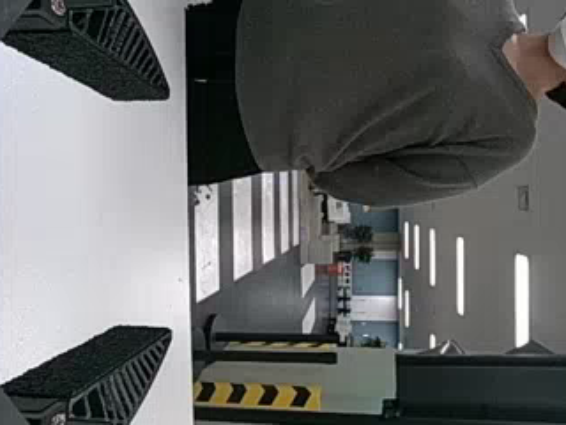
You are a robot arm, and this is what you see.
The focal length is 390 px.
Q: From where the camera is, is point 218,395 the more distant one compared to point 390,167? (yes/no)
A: yes
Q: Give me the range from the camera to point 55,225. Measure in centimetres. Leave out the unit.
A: 37.5
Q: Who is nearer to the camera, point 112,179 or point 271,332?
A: point 112,179
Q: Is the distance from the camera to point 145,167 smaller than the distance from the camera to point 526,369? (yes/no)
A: yes
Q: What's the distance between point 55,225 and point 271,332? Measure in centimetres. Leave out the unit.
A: 436.4
